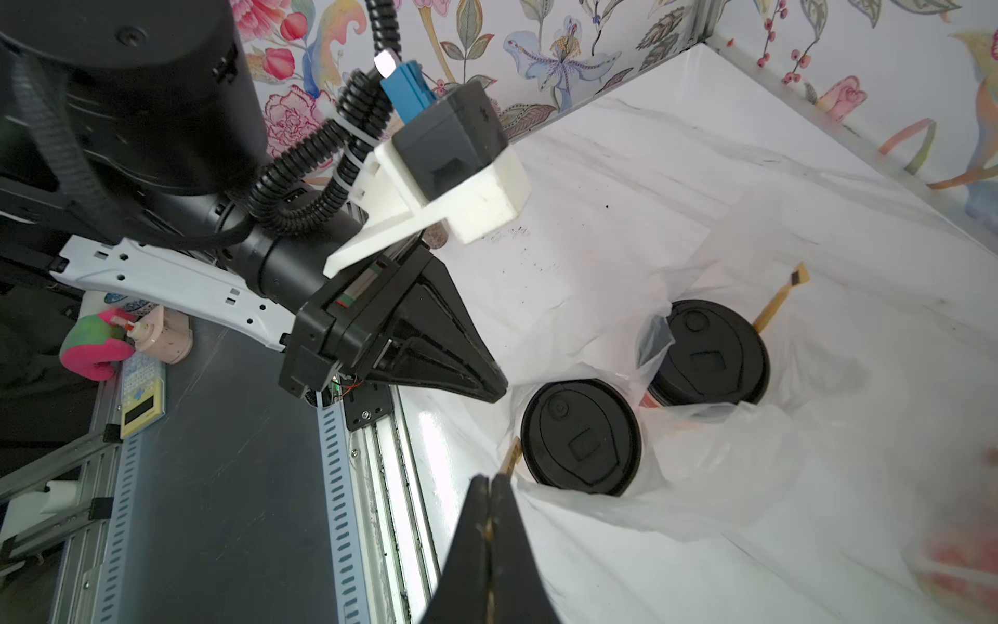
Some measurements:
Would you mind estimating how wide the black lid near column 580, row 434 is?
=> 8.4 cm.
